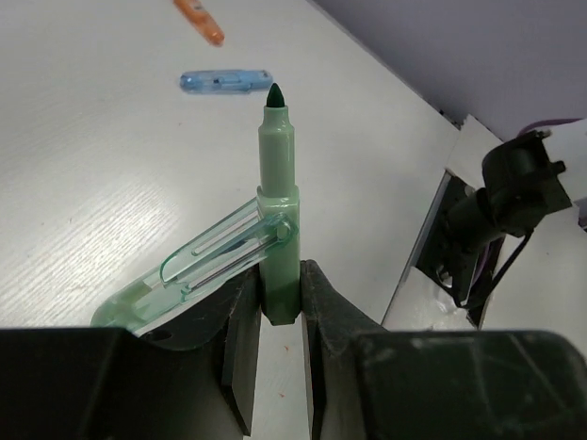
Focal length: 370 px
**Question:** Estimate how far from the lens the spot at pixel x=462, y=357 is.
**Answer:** 3.2 centimeters

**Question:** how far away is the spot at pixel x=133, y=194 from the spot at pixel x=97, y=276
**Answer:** 7.9 centimeters

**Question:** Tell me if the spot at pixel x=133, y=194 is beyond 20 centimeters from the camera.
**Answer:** yes

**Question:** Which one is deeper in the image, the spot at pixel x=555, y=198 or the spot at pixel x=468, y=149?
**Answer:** the spot at pixel x=468, y=149

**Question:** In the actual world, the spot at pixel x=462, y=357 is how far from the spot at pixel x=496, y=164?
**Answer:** 42.1 centimeters

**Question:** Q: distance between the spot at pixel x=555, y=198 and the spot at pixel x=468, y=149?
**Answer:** 27.1 centimeters

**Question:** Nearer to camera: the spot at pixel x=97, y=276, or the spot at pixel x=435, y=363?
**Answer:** the spot at pixel x=435, y=363

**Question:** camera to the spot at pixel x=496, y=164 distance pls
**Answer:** 39.3 centimeters

